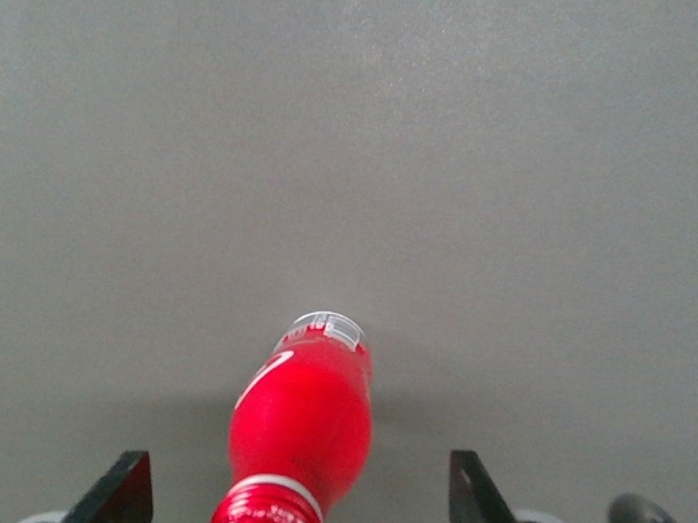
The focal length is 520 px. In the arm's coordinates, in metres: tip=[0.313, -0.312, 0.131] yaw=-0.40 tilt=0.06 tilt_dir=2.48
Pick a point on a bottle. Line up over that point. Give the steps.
Bottle: at (293, 476)
Spot straight below the gripper: (294, 460)
Error right in the picture ≈ 0.003 m
Error up in the picture ≈ 0.008 m, ignoring height (the point only appears below the landing spot because of the viewpoint)
Picture right, in the arm's axes = (cos(yaw), sin(yaw)) = (cos(-0.40), sin(-0.40)) = (0.921, -0.389)
Picture up, in the arm's axes = (-sin(yaw), cos(yaw)) = (0.389, 0.921)
Move = error right × picture right + error up × picture up = 0.003 × (0.921, -0.389) + 0.008 × (0.389, 0.921) = (0.006, 0.006) m
New position = tip + move = (0.313, -0.312) + (0.006, 0.006) = (0.319, -0.306) m
Distance to move = √(0.006² + 0.006²) = 0.008 m
Lined up before moving (within 0.02 m)? 0.008 < 0.02, so yes
